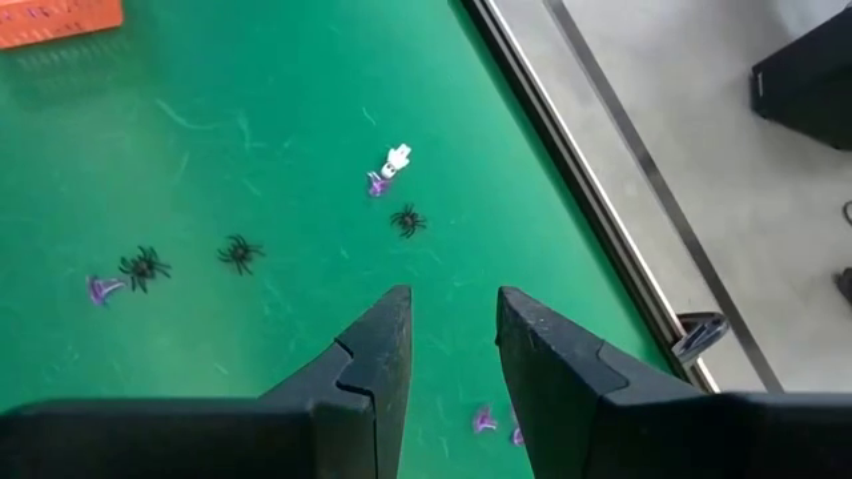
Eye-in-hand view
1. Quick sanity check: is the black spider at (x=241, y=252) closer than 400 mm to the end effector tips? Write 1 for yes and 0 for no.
1
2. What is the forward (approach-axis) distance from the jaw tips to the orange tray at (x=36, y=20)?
253 mm
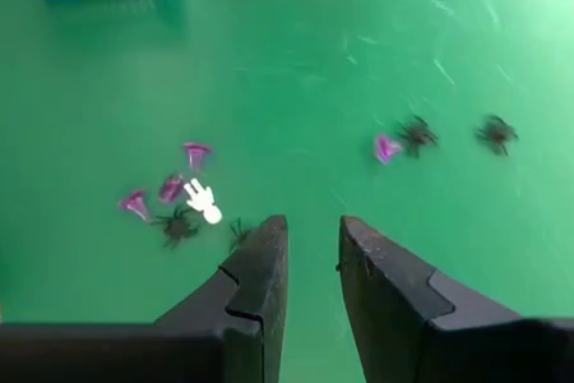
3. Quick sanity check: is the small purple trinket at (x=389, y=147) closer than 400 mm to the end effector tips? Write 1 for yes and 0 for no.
1
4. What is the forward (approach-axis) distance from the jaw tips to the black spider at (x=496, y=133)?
231 mm
